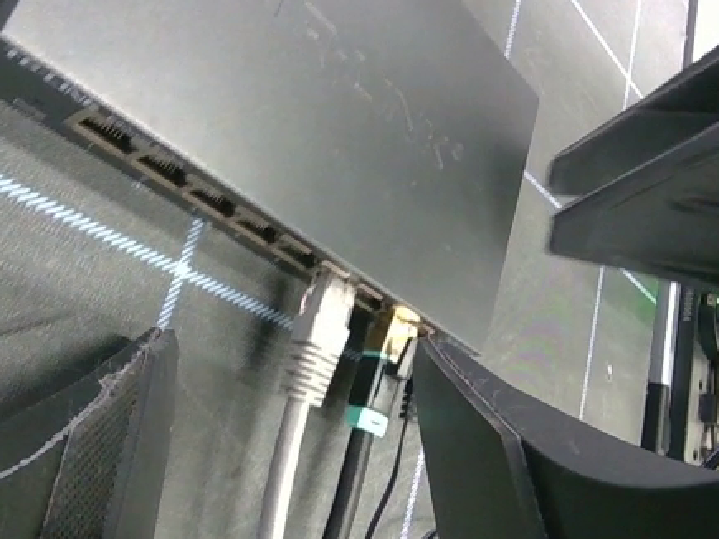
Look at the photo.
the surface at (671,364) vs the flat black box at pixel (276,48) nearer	The flat black box at pixel (276,48).
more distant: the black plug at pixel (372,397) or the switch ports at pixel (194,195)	The black plug.
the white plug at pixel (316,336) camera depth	168mm.
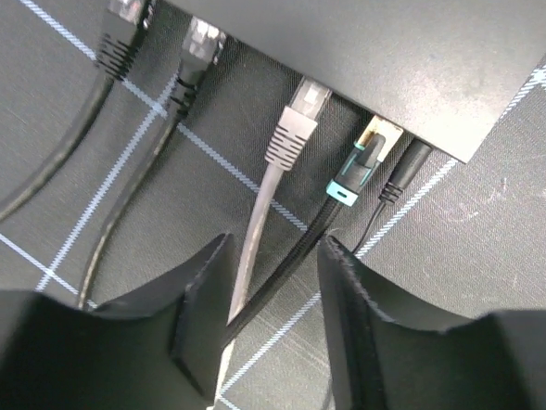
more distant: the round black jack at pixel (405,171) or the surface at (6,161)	The surface at (6,161).
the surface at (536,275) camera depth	155mm.
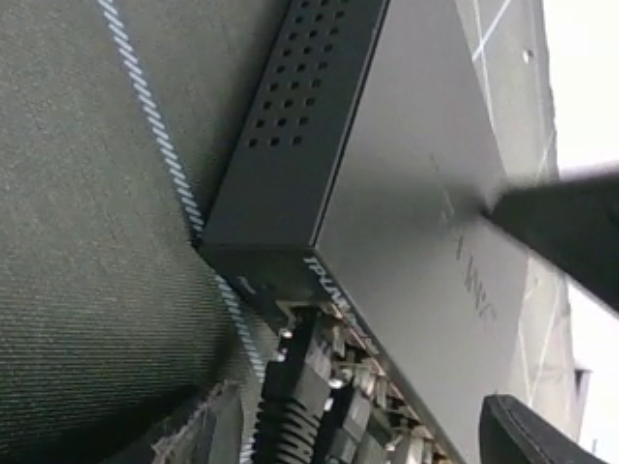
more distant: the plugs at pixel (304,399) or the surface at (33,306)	The plugs at pixel (304,399).
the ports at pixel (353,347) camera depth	163mm.
